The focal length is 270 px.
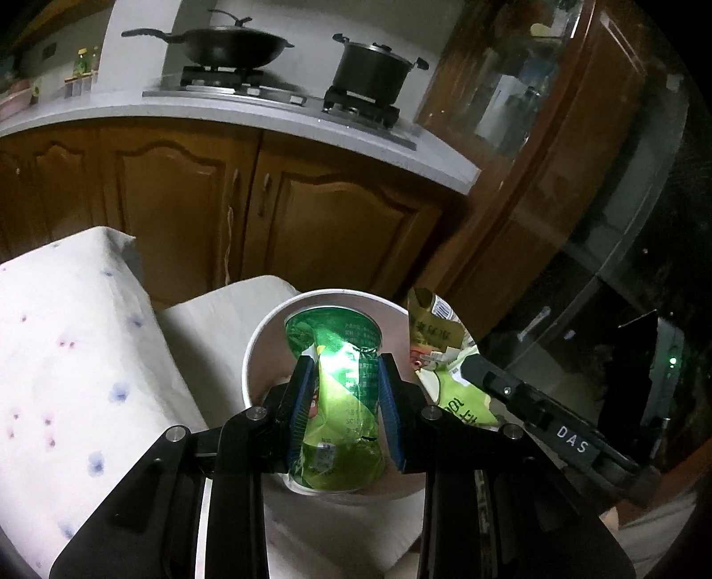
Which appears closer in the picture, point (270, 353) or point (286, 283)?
point (270, 353)

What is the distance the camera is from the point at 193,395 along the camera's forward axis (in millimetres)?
359

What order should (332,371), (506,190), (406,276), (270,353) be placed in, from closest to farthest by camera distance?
1. (332,371)
2. (270,353)
3. (506,190)
4. (406,276)

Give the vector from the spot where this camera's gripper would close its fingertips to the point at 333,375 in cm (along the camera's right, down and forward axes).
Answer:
(-0.4, -0.2, -2.3)

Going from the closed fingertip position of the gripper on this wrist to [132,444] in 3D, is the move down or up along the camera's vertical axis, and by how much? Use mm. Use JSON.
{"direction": "down", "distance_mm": 72}

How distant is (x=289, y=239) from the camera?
26.28 inches

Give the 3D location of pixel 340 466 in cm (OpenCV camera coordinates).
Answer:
(-0.1, 6.9, 9.4)

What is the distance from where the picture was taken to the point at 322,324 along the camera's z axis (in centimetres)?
12.1

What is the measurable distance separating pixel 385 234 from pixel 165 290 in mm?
700

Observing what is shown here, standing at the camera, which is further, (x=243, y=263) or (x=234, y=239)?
(x=243, y=263)

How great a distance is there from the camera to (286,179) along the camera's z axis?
1.821 feet

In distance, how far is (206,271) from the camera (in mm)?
714

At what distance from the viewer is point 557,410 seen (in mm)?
98

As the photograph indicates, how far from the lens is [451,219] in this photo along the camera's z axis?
0.668 metres

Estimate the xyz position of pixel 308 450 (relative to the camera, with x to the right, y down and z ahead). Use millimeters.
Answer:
(-14, 63, 97)

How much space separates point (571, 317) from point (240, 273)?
1148mm

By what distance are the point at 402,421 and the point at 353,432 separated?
30 millimetres

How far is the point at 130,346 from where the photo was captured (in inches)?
7.02

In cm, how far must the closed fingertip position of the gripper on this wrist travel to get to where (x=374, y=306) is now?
16.7

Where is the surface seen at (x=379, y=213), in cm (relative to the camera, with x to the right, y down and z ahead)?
(8.5, -18.7, 62.5)

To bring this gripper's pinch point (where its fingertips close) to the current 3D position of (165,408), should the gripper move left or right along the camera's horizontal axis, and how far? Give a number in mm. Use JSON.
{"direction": "left", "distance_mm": 134}

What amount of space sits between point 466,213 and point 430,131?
18.54 inches

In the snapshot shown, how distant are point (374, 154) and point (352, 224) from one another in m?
0.187

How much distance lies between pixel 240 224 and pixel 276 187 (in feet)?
0.436

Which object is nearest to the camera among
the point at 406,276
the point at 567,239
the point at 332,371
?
the point at 332,371

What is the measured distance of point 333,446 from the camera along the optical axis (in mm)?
97

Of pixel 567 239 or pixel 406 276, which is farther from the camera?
pixel 406 276
